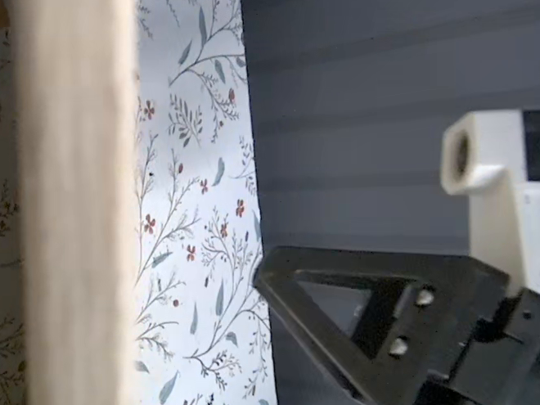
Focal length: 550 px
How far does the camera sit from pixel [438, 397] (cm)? 24.1
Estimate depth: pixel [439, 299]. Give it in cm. 23.7
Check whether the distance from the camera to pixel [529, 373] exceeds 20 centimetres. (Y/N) Y
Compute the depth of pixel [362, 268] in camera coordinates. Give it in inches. 9.7
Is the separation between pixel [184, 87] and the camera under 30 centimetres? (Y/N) N
